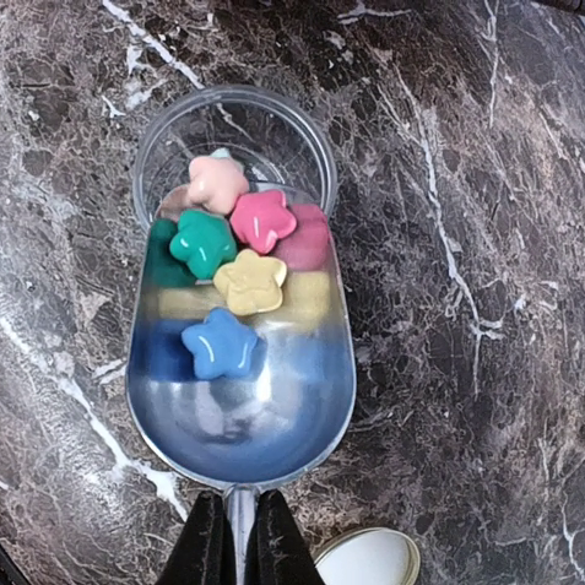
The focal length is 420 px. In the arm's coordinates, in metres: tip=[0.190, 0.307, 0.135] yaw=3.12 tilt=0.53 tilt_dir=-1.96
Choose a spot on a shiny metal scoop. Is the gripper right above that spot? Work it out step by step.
Shiny metal scoop: pixel (261, 418)
Where the gripper would land: (238, 508)
Gap right in the image: about 0.009 m
Gap up in the image: about 0.020 m
Image right, in the arm's axes = (cos(yaw), sin(yaw)) = (cos(3.12), sin(3.12)) = (-1.000, 0.022)
Image up, in the arm's axes = (-sin(yaw), cos(yaw)) = (-0.022, -1.000)
Move = gap right * image right + gap up * image up = 0.009 * (-1.000, 0.022) + 0.020 * (-0.022, -1.000) = (-0.009, -0.020) m
New position = tip + move = (0.190, 0.307) + (-0.009, -0.020) = (0.181, 0.287) m
Length of the move = sqrt((-0.009)^2 + (-0.020)^2) = 0.022 m
Lined up (within 0.02 m)? 0.022 >= 0.02, so no
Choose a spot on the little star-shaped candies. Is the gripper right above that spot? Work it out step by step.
Little star-shaped candies: pixel (238, 263)
Where the gripper would land: (238, 508)
Gap right in the image: about 0.008 m
Gap up in the image: about 0.063 m
Image right, in the arm's axes = (cos(yaw), sin(yaw)) = (cos(3.12), sin(3.12)) = (-1.000, 0.022)
Image up, in the arm's axes = (-sin(yaw), cos(yaw)) = (-0.022, -1.000)
Move = gap right * image right + gap up * image up = 0.008 * (-1.000, 0.022) + 0.063 * (-0.022, -1.000) = (-0.009, -0.063) m
New position = tip + move = (0.190, 0.307) + (-0.009, -0.063) = (0.181, 0.244) m
Length of the move = sqrt((-0.009)^2 + (-0.063)^2) = 0.064 m
Lined up (within 0.02 m)? 0.064 >= 0.02, so no
